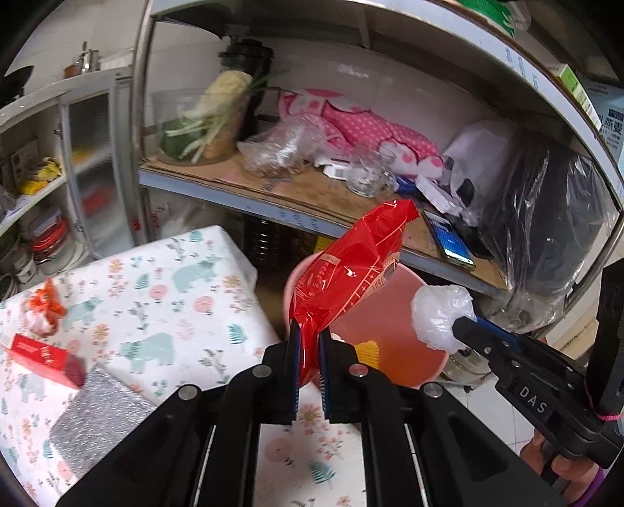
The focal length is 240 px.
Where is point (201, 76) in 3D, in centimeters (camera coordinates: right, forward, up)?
(-36.8, 55.9, 63.5)

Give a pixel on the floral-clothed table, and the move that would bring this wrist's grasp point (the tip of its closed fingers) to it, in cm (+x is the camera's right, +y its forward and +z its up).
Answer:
[187,280], offset (-14.5, 12.6, 1.6)

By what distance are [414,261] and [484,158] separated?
37.1 centimetres

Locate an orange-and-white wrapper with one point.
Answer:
(43, 312)

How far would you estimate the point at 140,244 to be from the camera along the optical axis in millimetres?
558

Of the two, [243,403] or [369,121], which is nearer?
[243,403]

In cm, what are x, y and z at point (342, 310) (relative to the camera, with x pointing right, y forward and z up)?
(1.6, 11.8, -2.3)

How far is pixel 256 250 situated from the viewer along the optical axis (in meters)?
0.766

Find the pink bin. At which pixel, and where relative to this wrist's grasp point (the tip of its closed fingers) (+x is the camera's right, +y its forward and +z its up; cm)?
(397, 296), offset (14.0, 23.5, -1.7)

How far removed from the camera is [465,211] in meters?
0.496

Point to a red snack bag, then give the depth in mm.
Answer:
[347, 273], 124 mm

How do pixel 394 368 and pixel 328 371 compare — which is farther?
pixel 394 368

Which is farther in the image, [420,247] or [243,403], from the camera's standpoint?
[420,247]

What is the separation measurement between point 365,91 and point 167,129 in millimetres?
518

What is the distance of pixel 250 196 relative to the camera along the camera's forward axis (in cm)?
38.0

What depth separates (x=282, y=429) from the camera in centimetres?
16.8

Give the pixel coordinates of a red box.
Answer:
(43, 357)

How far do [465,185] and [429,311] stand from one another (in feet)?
1.767

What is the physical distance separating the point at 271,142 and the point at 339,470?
1.511 feet

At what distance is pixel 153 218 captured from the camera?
507mm

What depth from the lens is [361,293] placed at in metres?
0.121

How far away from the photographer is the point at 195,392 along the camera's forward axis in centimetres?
6.3

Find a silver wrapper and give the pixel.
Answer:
(98, 425)
